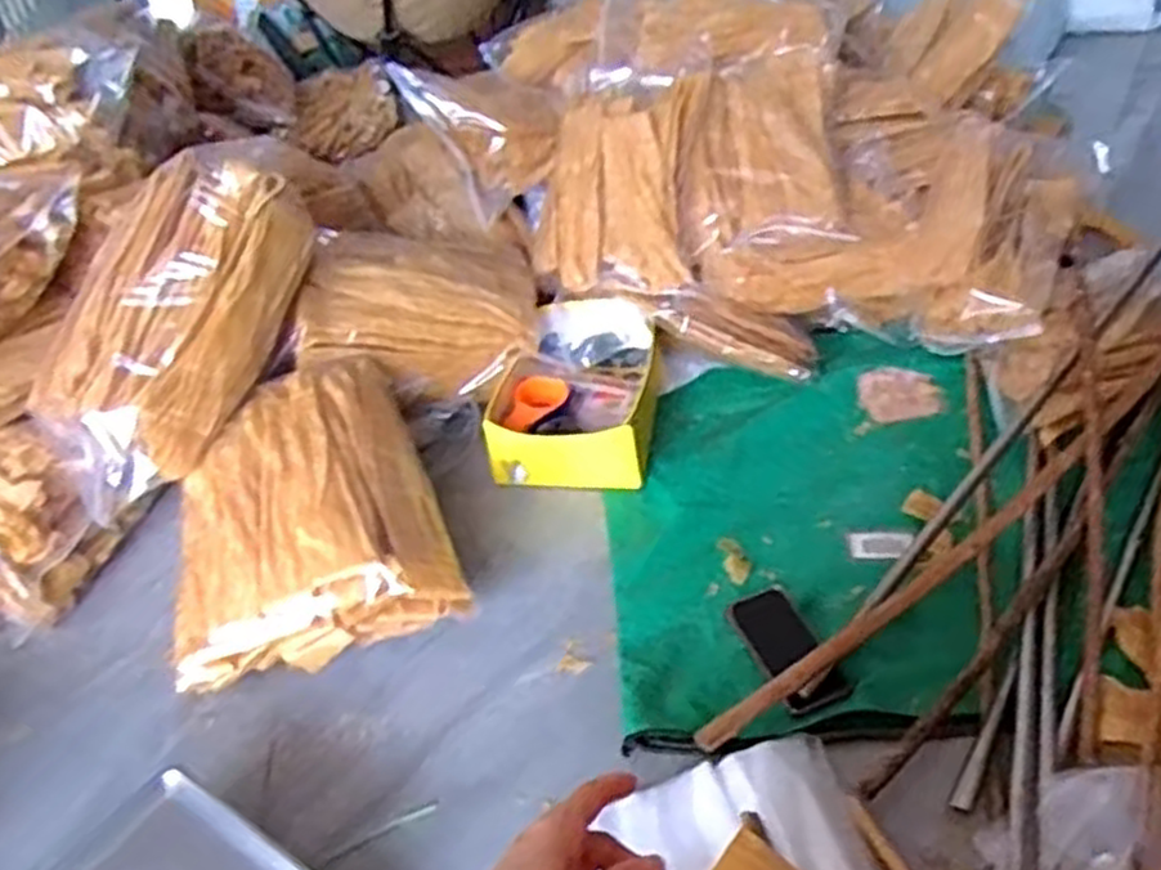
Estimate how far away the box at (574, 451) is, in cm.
143.5
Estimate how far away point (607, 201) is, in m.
1.498
